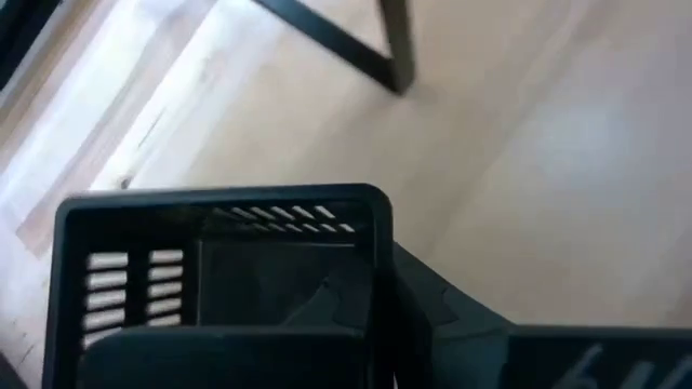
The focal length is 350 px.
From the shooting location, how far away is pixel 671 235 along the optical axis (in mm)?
119

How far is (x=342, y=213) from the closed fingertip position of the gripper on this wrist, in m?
0.020

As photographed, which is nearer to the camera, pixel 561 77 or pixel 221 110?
pixel 561 77

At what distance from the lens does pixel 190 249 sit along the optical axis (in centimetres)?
14.8

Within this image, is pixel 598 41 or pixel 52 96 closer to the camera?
pixel 598 41

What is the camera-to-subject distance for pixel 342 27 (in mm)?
158

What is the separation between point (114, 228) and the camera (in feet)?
0.386

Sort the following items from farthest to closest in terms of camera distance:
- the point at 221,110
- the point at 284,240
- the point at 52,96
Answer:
the point at 52,96 > the point at 221,110 > the point at 284,240

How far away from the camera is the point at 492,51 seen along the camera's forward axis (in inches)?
5.56

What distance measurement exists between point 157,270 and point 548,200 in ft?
0.504

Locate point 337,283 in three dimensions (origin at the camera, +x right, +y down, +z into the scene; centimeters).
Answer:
(-0.2, 1.8, 7.4)

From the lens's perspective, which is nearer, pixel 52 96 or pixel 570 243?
pixel 570 243

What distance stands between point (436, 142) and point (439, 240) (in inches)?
1.56

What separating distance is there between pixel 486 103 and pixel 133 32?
18.4 cm

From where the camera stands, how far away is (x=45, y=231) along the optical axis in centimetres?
18.3

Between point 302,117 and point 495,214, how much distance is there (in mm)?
91

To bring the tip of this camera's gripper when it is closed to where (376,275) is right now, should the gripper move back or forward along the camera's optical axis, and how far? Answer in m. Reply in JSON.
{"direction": "back", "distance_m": 0.026}

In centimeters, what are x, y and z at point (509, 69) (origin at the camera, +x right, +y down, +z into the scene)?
(6.4, -5.1, 13.9)

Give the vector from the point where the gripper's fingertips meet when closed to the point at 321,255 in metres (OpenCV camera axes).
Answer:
(-0.021, 0.004, 0.029)

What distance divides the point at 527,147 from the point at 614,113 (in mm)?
33

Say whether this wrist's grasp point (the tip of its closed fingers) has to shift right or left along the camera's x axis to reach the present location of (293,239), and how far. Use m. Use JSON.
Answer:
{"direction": "left", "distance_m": 0.032}

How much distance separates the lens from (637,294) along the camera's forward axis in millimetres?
119

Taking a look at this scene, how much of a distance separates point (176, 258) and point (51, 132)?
0.396 feet

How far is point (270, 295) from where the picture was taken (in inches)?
5.57

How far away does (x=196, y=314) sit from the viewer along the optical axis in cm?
14.7

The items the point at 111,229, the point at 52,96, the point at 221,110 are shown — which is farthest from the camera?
the point at 52,96

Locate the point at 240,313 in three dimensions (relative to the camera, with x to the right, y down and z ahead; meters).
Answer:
(-0.044, 0.048, 0.143)
